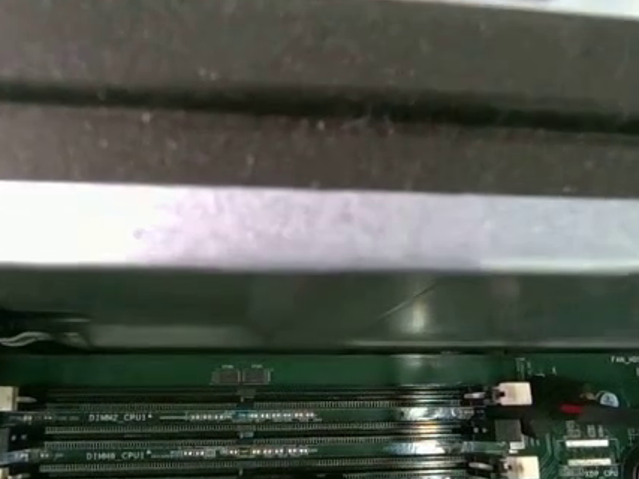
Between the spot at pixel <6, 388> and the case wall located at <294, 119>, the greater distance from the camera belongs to the spot at pixel <6, 388>.
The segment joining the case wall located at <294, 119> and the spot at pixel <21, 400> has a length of 0.153 meters.
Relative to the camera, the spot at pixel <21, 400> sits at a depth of 0.157 meters.
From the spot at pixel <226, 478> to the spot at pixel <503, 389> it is 0.084 meters.
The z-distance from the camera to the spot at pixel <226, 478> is 0.167 meters.
